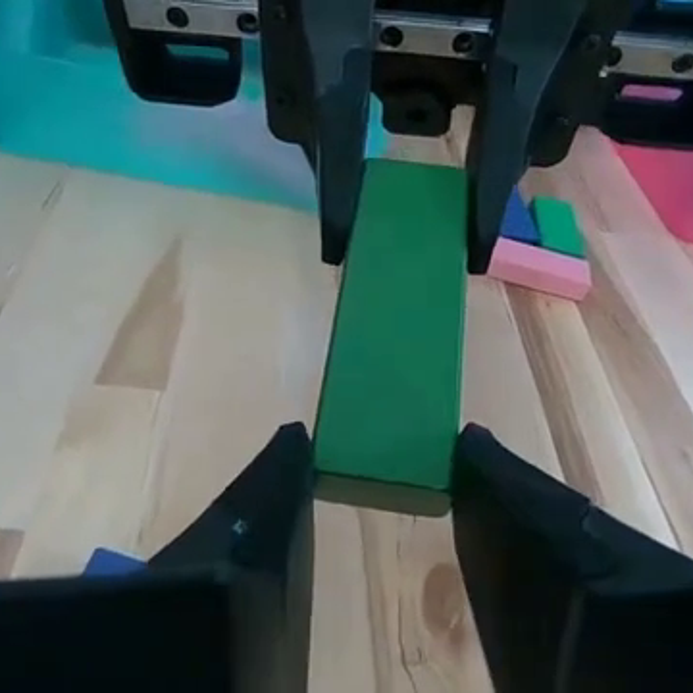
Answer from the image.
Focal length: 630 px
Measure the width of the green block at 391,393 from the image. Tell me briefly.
I'd say 0.023 metres.
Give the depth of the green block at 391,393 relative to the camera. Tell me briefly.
I'd say 0.105 metres.
